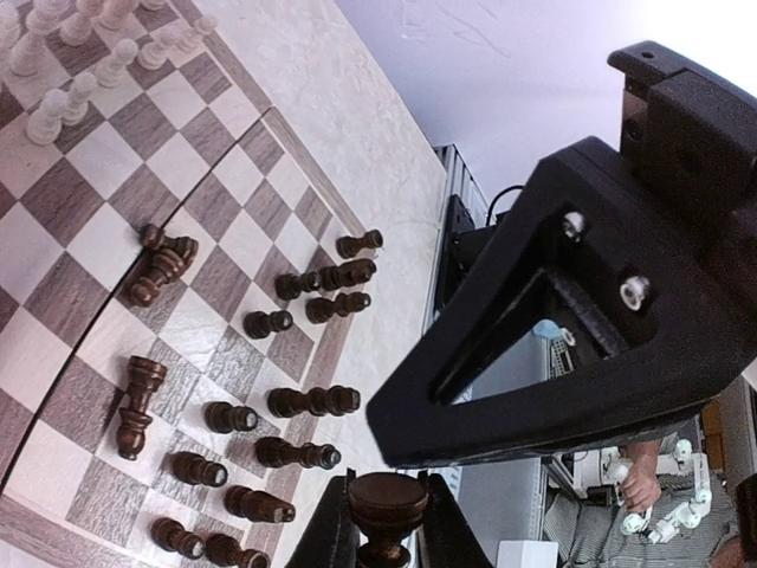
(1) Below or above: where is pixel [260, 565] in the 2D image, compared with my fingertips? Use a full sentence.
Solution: In the 2D image, pixel [260, 565] is below the fingertips.
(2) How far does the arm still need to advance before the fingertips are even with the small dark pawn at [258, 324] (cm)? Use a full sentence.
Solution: Ignoring sideways offset, the small dark pawn at [258, 324] is ahead of the fingertips along the gripper's pointing direction by 11.9 cm.
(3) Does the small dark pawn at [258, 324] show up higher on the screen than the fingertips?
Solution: Yes.
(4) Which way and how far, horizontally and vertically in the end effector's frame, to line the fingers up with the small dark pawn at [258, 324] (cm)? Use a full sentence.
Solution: Aligning the claw with the small dark pawn at [258, 324] in the gripper's frame takes 6.4 cm to the left and 2.5 cm down.
